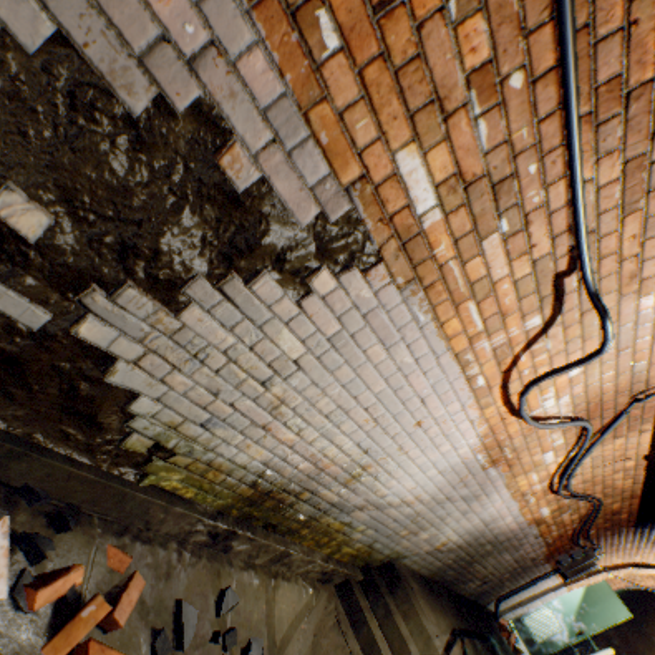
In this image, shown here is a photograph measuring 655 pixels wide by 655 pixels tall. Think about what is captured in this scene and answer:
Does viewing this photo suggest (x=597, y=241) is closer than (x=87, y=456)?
No

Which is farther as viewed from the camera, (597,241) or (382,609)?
(382,609)

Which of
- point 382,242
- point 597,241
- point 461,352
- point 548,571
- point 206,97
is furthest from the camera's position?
point 548,571

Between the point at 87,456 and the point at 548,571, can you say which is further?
the point at 548,571

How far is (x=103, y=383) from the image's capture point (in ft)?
6.67

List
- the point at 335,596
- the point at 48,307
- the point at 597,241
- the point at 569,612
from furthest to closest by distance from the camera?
the point at 569,612
the point at 335,596
the point at 597,241
the point at 48,307

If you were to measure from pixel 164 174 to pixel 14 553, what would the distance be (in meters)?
1.64

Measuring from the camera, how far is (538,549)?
7.18 metres

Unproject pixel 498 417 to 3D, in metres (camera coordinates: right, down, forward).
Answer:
(1.12, 0.62, 3.66)

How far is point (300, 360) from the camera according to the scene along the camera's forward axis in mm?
2446

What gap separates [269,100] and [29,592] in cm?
204

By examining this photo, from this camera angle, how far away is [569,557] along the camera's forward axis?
313 inches

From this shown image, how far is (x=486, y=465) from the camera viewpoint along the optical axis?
13.9 feet

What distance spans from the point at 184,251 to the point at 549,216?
4.92ft

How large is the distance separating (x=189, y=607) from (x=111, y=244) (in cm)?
219

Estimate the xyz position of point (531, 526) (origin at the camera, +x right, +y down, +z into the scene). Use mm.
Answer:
(2313, 2314, 6132)

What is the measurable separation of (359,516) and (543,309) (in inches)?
83.2

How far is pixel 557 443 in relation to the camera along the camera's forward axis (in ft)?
14.4

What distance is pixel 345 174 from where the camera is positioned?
1867 millimetres

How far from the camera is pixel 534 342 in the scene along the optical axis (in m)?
3.10

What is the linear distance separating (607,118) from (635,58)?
194 millimetres

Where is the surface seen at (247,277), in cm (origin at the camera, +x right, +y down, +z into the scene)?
(-30, -17, 198)

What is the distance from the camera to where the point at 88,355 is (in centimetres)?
191
